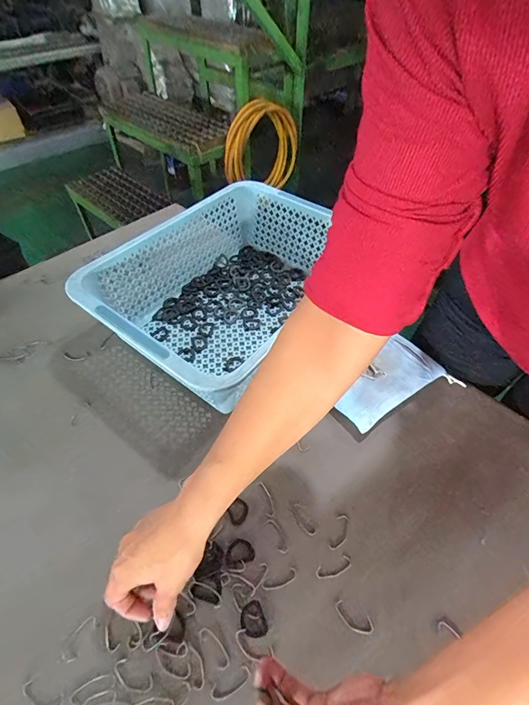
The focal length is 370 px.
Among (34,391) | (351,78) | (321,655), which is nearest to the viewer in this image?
(321,655)

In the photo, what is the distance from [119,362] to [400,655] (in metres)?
0.486

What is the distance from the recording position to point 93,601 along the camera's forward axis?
1.190 feet

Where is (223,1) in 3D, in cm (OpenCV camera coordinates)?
(-22.3, -191.7, 201.0)

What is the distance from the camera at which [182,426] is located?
0.484 m

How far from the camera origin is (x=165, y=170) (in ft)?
5.906

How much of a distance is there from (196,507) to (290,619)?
0.160 metres

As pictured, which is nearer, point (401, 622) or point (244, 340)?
point (401, 622)

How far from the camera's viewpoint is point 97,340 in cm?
57.4

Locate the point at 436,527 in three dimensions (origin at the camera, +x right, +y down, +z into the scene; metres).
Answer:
(0.195, 0.198, 0.416)

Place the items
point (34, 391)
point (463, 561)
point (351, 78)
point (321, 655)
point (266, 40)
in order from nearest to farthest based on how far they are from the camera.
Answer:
point (321, 655)
point (463, 561)
point (34, 391)
point (266, 40)
point (351, 78)

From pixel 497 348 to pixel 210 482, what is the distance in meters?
0.488

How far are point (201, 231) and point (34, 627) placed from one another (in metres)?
0.567

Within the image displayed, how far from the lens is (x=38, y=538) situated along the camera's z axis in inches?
15.78

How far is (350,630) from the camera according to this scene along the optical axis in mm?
345

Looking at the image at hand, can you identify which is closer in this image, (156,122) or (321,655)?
(321,655)

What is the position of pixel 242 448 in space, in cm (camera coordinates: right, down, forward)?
(-1.8, 7.9, 30.2)

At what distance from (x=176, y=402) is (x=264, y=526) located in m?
0.200

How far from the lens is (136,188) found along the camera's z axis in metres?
1.618

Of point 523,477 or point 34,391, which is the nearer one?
point 523,477

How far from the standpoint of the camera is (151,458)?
1.504ft

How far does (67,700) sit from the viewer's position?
0.314 meters

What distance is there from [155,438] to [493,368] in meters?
0.507
